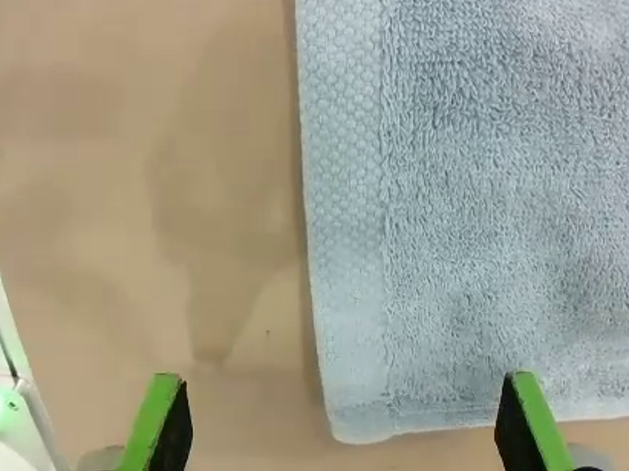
What's the camera depth reading for the spot at pixel <101, 139> (cm)?
Approximately 13.1 cm.
In this photo, does the spot at pixel <282, 464> lie less than 10 cm from the point the shot was taken from? Return a boolean.
False
how far away is the spot at pixel <271, 289> from the camera in this shot
Report lengths in cm.
Approximately 14.3 cm.
What's the z-distance of the spot at pixel <39, 456> from the camera (cm)?
The depth is 37.1 cm.
Tell me the distance from the viewpoint to the spot at pixel <66, 54>. Report lengths in cm.
The camera is 12.2 cm from the spot at pixel <66, 54>.
